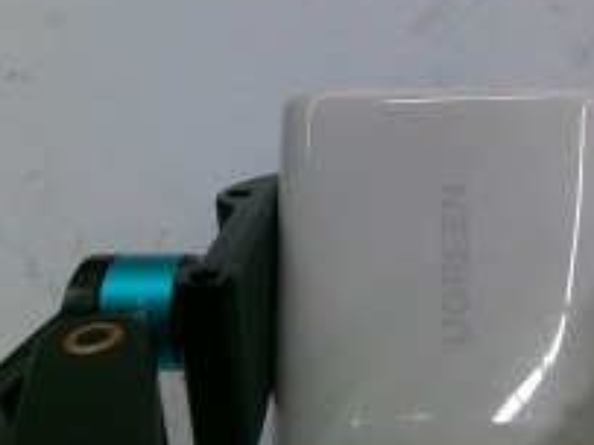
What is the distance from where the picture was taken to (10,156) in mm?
200

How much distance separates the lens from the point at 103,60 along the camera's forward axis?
20.7 cm

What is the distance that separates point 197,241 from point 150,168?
0.03 metres

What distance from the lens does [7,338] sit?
183 millimetres

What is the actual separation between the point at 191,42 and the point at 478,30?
9.0 cm

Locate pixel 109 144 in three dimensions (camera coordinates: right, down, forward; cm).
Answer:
(-5.4, -2.3, 19.7)

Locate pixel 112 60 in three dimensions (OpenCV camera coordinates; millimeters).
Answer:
(-56, -51, 206)

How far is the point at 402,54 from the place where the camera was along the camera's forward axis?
19.4cm

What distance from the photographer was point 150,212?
18.8 cm

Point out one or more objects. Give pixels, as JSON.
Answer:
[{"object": "white charger", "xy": [452, 276]}]

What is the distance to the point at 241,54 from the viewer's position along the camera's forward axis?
201 millimetres

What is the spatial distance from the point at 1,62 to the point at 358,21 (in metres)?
0.11

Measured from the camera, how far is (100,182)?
193mm

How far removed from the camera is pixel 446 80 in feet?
0.62

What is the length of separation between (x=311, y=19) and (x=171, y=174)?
0.215ft
